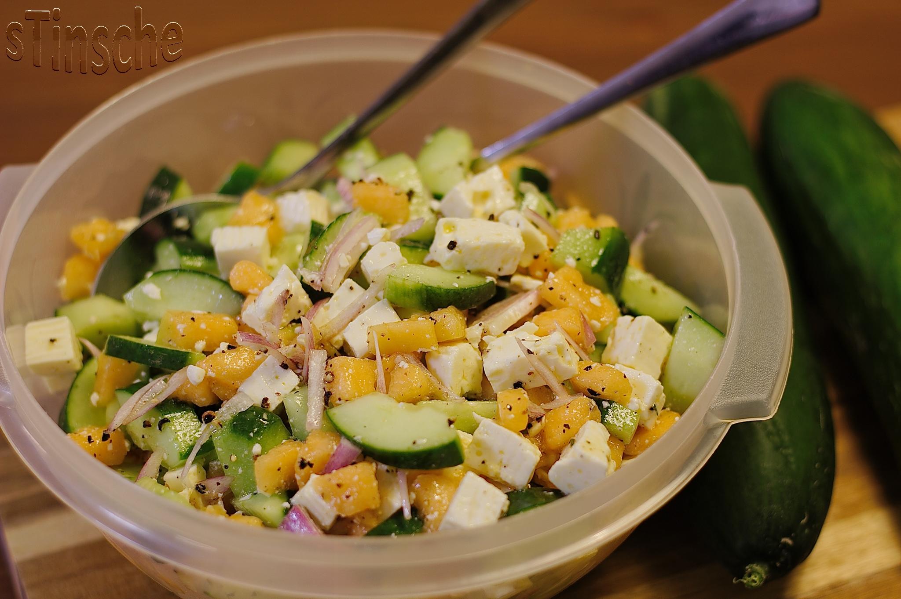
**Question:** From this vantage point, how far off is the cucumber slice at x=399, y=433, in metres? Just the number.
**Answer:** 0.28

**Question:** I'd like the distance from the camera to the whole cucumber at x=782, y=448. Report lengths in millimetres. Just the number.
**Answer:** 323

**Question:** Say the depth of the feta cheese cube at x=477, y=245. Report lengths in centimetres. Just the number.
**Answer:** 31

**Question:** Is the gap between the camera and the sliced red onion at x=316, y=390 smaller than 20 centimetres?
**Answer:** no

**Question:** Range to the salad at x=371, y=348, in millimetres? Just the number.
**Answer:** 302

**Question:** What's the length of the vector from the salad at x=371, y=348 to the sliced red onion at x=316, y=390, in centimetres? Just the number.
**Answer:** 2

